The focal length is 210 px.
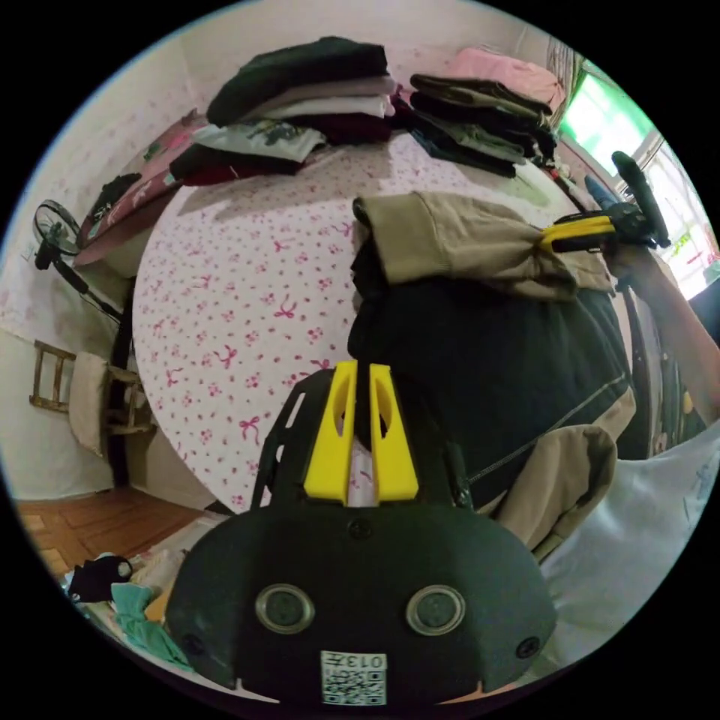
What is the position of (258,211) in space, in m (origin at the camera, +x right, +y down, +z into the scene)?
(-0.181, -0.264, 0.277)

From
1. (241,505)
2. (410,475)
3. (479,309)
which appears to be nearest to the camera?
(410,475)

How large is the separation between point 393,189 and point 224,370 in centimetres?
40.4

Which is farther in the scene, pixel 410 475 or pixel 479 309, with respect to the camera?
pixel 479 309

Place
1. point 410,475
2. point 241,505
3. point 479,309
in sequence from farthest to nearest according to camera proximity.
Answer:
1. point 479,309
2. point 241,505
3. point 410,475

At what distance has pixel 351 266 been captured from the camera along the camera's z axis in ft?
0.814

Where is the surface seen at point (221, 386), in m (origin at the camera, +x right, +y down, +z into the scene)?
(-0.171, 0.025, 0.218)

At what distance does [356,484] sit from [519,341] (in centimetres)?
27.7

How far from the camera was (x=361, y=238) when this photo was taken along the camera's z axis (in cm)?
27.2

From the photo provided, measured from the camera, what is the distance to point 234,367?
0.735 feet

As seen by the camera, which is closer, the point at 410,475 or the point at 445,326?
the point at 410,475

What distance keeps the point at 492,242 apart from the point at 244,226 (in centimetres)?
36.8

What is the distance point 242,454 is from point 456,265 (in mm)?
322

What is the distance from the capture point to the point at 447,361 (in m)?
0.231

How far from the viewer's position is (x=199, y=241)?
26.1 centimetres

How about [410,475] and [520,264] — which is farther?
[520,264]

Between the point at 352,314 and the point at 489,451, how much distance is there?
0.763 feet

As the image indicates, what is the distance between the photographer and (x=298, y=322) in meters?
0.240

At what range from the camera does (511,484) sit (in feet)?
0.658

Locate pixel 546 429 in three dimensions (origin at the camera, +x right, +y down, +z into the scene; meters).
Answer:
(0.258, 0.091, 0.223)

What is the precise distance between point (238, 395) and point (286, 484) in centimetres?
19.8

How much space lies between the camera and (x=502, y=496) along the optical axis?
20.0 centimetres

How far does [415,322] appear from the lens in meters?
0.235
